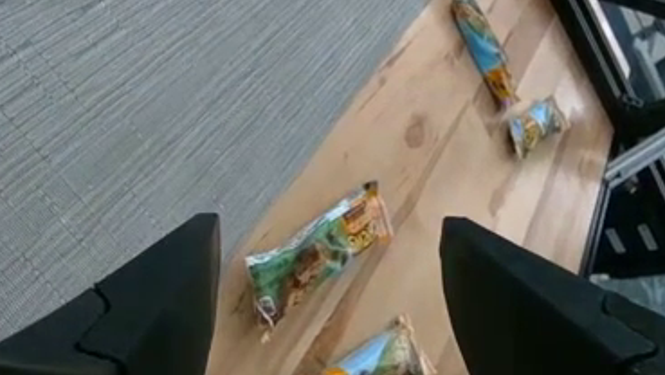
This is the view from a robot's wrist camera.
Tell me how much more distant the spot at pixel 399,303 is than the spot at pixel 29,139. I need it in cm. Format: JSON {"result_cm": 16.0}
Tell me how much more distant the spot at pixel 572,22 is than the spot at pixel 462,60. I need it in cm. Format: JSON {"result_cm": 21.5}
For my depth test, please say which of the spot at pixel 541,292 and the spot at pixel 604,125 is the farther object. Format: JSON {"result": "spot at pixel 604,125"}
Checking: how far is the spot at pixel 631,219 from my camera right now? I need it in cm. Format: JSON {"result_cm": 85.0}
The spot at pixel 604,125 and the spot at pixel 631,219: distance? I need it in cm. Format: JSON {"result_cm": 15.9}
